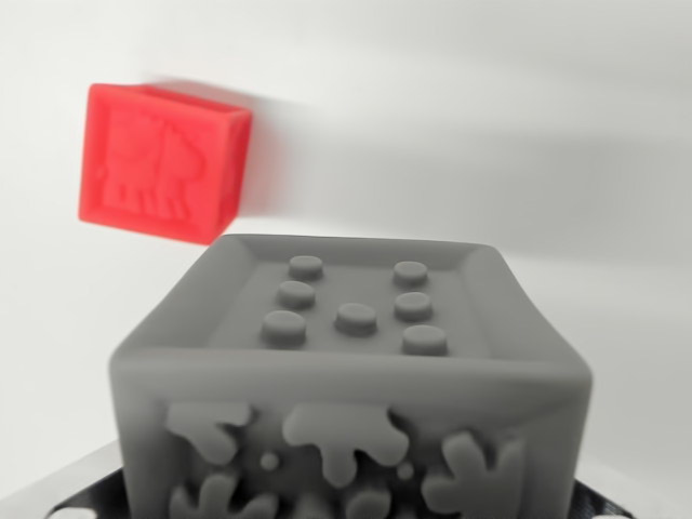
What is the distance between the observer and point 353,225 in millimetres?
273

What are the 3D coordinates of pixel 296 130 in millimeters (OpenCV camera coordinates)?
(-28, -62, 261)

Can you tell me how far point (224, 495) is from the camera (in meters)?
0.072

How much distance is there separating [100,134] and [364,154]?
0.115 meters

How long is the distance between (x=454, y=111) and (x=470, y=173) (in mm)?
30

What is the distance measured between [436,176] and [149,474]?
0.215m

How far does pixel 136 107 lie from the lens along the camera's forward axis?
0.212 m

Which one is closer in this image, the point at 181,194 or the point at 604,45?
the point at 181,194

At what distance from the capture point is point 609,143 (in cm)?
26.1

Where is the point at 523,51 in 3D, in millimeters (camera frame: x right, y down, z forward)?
(76, -95, 250)

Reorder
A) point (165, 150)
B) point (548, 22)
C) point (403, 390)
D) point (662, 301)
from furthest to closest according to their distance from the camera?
point (662, 301), point (548, 22), point (165, 150), point (403, 390)

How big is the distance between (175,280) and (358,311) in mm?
223

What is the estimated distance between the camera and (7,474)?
31.6 centimetres

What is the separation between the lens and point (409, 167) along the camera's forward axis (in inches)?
10.43

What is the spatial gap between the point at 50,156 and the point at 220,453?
246 mm

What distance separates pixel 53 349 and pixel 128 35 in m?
0.166

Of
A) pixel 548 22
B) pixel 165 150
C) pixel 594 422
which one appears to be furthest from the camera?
pixel 594 422

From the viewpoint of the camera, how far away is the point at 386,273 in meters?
0.099

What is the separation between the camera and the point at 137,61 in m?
0.253

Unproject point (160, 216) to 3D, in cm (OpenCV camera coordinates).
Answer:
(-7.9, -1.8, 22.3)

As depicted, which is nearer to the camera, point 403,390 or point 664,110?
point 403,390

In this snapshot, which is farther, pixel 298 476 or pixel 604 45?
pixel 604 45

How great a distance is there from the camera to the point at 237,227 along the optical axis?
0.899 feet
